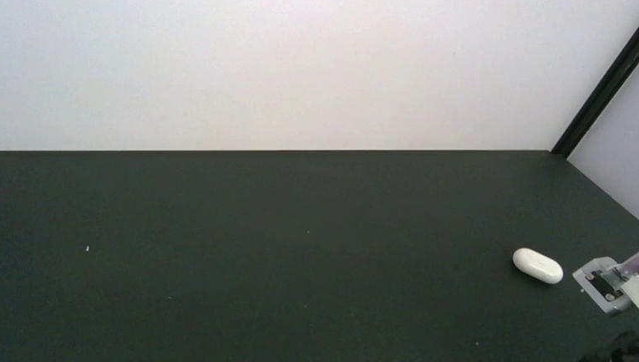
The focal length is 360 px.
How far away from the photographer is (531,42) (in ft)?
2.11

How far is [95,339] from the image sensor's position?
349 mm

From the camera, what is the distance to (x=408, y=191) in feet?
2.02

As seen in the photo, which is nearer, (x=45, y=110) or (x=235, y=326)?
(x=235, y=326)

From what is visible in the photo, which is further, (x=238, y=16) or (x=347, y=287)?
(x=238, y=16)

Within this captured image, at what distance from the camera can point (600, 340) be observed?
17.30 inches

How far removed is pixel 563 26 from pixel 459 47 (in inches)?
7.98

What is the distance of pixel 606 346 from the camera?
9.89 inches

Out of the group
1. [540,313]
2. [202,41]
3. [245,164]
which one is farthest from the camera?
[245,164]

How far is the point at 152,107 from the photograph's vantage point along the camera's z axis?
0.55 m

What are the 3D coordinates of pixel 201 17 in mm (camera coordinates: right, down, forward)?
(-158, -218, 494)

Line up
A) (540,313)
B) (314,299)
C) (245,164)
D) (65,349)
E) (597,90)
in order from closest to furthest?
(65,349) → (314,299) → (540,313) → (245,164) → (597,90)

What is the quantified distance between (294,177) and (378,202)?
14.2 cm

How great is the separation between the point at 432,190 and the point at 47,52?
597mm

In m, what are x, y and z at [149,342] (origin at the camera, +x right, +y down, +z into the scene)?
(-0.167, 0.159, 0.354)

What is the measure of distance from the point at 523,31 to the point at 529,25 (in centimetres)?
1.4

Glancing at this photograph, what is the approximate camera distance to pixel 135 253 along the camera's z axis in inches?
17.00

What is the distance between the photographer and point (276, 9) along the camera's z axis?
510 millimetres

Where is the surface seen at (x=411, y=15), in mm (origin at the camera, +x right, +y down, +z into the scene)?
(142, -254, 561)

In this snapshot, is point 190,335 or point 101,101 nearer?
point 190,335

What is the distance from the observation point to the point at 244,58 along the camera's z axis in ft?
1.78

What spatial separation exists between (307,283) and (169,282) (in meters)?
0.16

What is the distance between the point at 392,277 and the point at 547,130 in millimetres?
580
